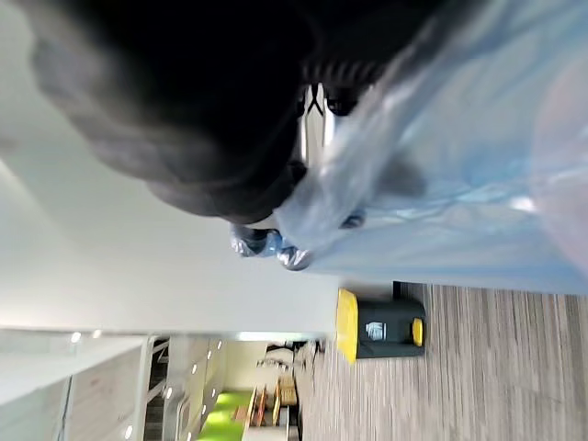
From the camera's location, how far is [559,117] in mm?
141

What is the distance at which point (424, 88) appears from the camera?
0.285 ft

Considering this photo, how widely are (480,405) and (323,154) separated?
1276 mm

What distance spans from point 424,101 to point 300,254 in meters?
0.071

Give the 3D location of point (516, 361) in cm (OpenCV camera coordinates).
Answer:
(71.2, 38.4, 87.8)

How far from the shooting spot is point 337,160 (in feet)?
0.307

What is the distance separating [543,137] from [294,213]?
147mm

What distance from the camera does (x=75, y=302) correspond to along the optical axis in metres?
1.675

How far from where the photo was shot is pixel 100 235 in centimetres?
166.8

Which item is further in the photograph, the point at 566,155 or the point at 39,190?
the point at 39,190

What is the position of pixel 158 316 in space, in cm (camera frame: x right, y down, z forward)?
(-71.1, 47.4, 168.1)

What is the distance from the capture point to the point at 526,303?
0.861m

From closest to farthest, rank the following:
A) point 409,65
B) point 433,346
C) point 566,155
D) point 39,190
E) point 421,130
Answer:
point 409,65
point 421,130
point 566,155
point 433,346
point 39,190

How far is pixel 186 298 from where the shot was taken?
1.686 metres

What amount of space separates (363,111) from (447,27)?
0.097 ft

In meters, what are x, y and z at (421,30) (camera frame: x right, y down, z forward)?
(0.033, -0.048, 0.069)

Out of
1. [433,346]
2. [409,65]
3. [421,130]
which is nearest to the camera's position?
[409,65]

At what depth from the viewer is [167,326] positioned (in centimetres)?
167.9

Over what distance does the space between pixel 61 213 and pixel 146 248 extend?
1.672 feet

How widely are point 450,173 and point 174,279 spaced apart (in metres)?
1.714

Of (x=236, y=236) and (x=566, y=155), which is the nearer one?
(x=236, y=236)

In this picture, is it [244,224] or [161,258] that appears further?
[161,258]

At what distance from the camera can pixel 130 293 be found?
1.681 m
